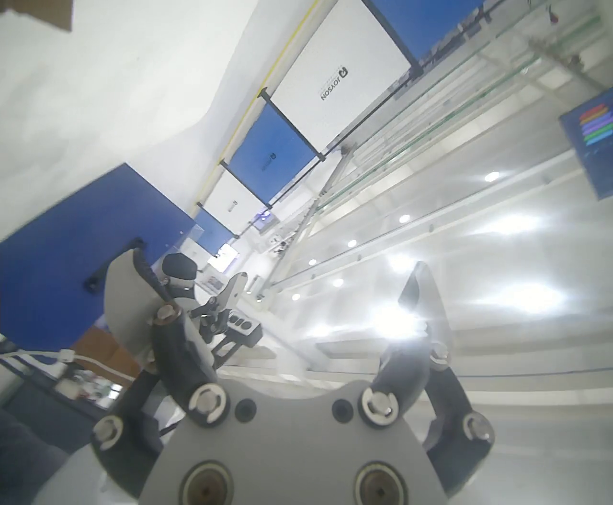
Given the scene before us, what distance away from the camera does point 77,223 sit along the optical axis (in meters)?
0.44

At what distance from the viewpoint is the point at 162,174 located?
2475mm

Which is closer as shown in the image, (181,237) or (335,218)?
(181,237)

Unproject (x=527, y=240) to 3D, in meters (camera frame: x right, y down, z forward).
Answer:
(3.512, -0.183, 3.314)

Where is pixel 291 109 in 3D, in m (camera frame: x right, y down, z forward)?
(-0.076, -1.838, 2.902)

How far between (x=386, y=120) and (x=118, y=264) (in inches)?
241.56

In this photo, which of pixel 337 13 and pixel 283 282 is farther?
pixel 283 282

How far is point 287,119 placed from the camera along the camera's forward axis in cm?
299.5

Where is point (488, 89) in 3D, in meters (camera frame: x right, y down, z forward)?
(3.331, -2.841, 3.699)

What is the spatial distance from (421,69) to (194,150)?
2.56 m

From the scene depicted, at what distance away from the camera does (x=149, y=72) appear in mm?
327

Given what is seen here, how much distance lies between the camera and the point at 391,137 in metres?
5.04

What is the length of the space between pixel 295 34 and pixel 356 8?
0.65 meters

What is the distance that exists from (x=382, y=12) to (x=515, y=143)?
11.205 ft

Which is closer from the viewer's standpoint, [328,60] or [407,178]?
[328,60]

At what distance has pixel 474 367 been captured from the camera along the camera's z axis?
3778 millimetres

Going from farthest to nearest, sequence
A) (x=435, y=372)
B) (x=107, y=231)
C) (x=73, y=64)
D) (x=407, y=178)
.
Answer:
(x=407, y=178) > (x=107, y=231) > (x=73, y=64) > (x=435, y=372)

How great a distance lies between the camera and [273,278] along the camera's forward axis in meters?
6.64

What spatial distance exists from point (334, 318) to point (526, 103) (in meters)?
5.65

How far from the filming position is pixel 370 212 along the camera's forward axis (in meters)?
5.73

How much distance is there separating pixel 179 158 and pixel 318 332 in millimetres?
4845

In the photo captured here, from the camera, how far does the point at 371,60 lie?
2.27 metres

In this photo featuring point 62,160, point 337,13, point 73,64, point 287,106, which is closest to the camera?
point 73,64
